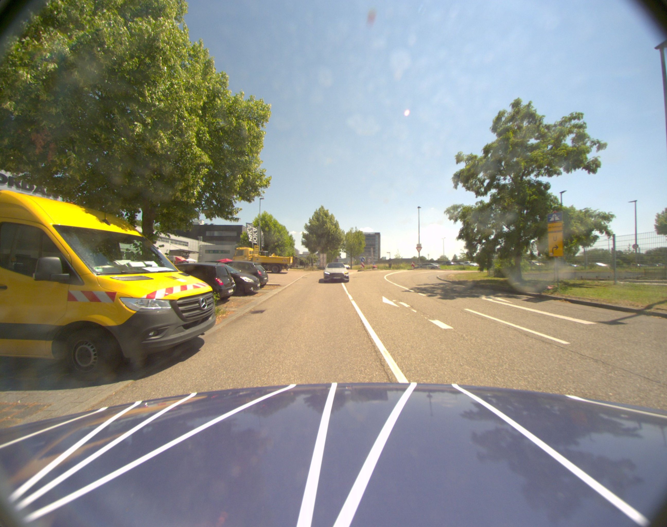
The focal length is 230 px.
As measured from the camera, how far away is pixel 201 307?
4138 millimetres

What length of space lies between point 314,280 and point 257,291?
8.94 meters

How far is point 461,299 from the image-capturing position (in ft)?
33.3

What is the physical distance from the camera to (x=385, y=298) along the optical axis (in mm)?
10677

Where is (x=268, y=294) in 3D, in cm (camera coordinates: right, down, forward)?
(-338, 145, 1200)

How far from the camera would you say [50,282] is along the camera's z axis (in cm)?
298

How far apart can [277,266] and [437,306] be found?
65.9 feet

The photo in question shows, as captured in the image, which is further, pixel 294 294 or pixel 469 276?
pixel 469 276

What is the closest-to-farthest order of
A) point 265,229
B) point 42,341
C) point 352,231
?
point 42,341 < point 265,229 < point 352,231

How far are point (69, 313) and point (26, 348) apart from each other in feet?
2.25

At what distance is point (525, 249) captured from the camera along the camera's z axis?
518 inches

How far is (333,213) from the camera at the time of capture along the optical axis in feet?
126

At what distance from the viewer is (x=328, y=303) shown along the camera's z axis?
927 cm

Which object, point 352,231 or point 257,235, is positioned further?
point 352,231

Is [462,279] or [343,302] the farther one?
[462,279]

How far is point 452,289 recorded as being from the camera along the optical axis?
1335 cm

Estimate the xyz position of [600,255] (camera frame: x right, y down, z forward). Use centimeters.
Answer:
(1147, -47, 1011)

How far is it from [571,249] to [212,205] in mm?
15937

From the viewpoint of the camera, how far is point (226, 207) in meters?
6.84

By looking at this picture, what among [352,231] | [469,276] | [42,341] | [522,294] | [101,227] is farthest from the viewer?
[352,231]

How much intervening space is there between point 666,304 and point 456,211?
9.35m

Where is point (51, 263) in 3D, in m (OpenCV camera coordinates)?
(-3.66, -0.03, 3.03)

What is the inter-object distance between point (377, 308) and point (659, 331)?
6.66 meters
